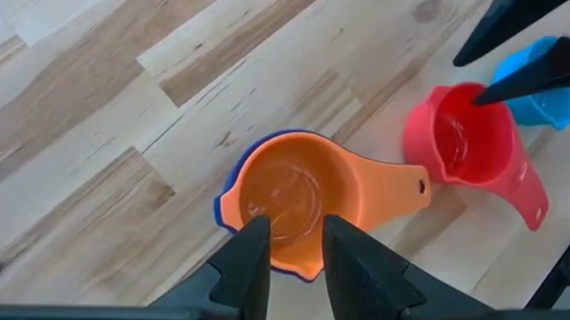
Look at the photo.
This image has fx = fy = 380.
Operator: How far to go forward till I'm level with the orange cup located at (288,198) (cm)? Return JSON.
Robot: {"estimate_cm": 14.5}
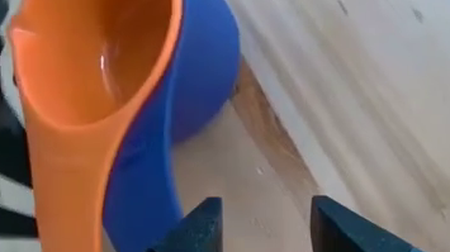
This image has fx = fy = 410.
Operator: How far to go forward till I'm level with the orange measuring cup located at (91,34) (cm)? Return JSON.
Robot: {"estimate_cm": 9.2}
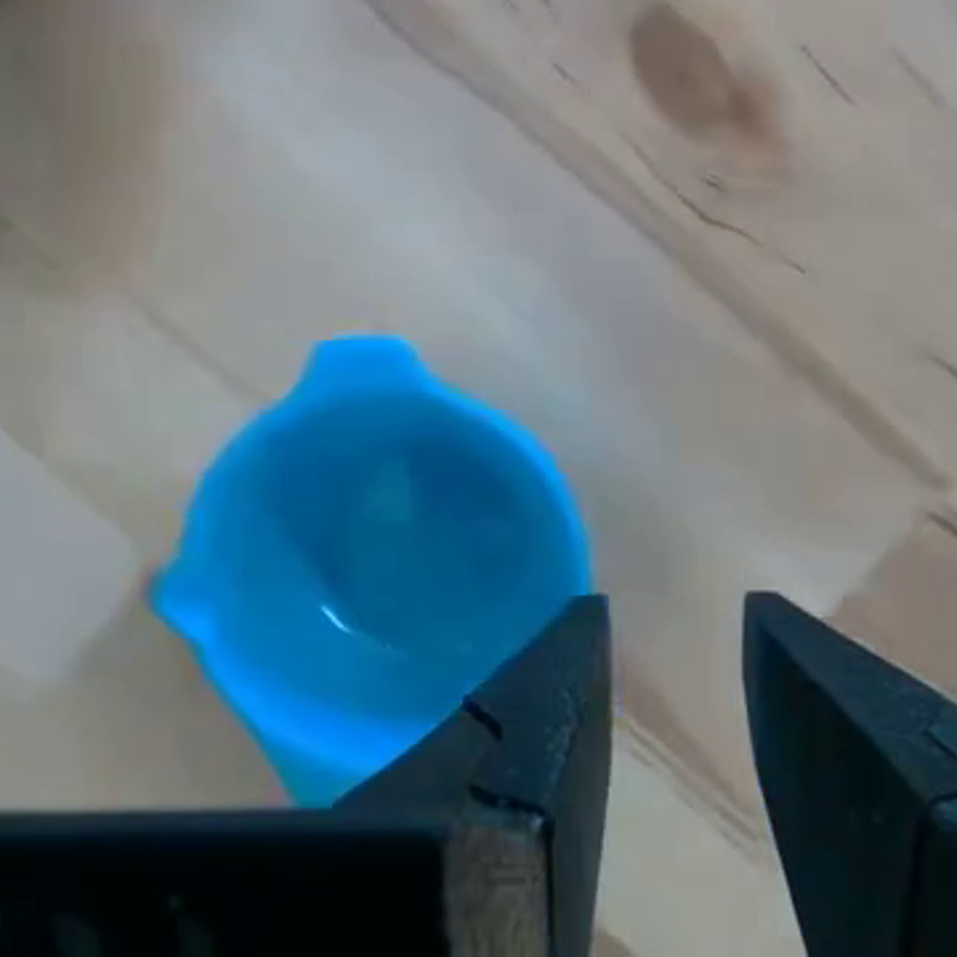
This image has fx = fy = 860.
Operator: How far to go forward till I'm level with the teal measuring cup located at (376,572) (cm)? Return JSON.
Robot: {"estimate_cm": 5.9}
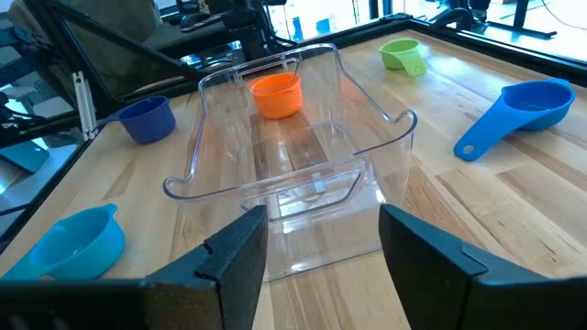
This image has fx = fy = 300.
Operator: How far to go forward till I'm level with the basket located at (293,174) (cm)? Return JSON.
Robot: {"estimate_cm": 7.6}
